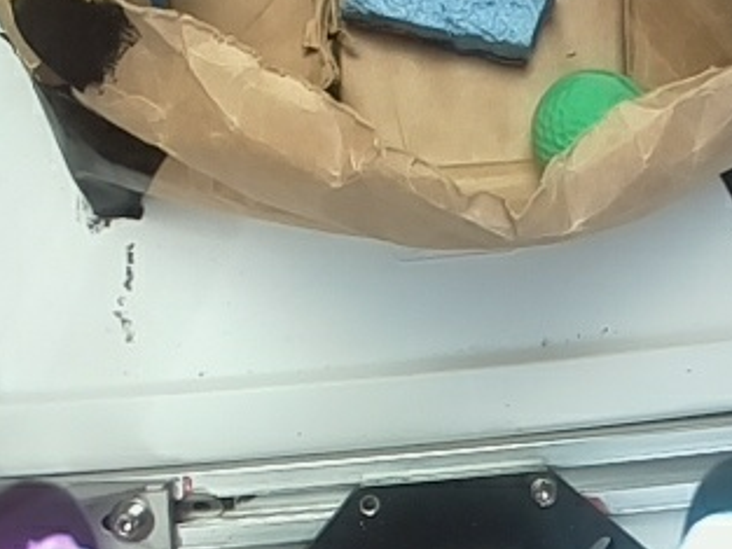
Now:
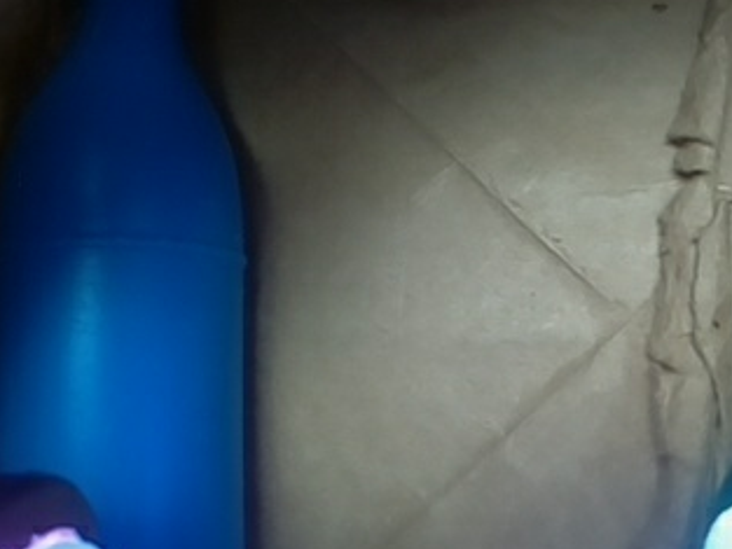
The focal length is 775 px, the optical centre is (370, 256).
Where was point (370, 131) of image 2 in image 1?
out of view
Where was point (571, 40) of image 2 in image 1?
out of view
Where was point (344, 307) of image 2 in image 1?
out of view
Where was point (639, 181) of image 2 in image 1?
out of view
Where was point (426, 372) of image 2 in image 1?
out of view
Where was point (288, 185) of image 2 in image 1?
out of view
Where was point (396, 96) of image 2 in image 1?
out of view
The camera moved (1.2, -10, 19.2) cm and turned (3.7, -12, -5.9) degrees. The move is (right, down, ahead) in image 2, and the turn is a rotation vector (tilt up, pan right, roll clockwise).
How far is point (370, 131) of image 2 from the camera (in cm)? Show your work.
Match in image 1: out of view, so can't triangulate
Depth by eye ≈ 12.1 cm
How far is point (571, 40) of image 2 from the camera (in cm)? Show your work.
Match in image 1: out of view, so can't triangulate
Depth by eye ≈ 11.7 cm
